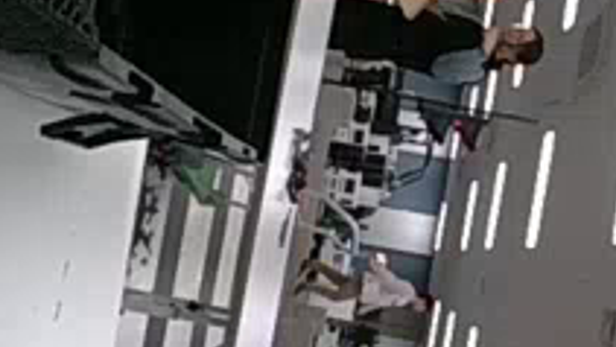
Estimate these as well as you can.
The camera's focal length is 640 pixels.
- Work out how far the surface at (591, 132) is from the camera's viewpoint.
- 18.1 ft
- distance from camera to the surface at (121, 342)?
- 9.0 ft
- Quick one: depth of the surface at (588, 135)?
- 18.2 ft
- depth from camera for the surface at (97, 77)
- 0.8 ft
